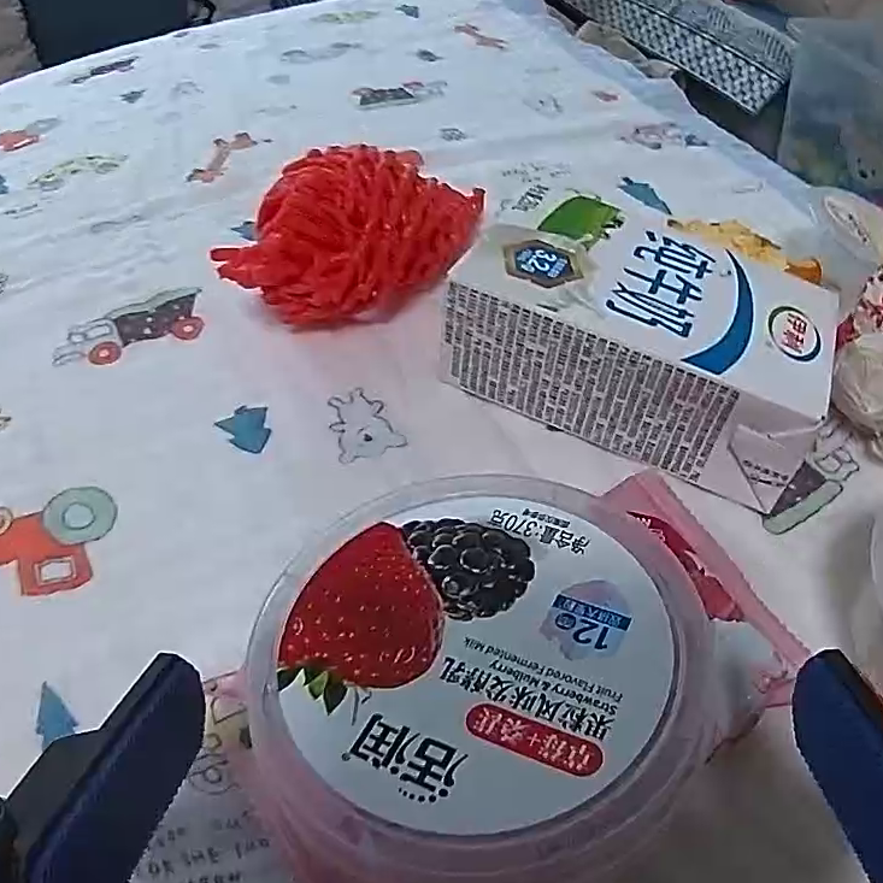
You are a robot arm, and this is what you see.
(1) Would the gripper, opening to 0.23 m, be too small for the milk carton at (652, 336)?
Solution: No
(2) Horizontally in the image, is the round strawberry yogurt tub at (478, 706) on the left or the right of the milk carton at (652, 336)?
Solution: Left
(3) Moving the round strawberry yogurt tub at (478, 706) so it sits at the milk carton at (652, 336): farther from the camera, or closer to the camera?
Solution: Farther
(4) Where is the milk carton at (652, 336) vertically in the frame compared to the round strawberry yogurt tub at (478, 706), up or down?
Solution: Up
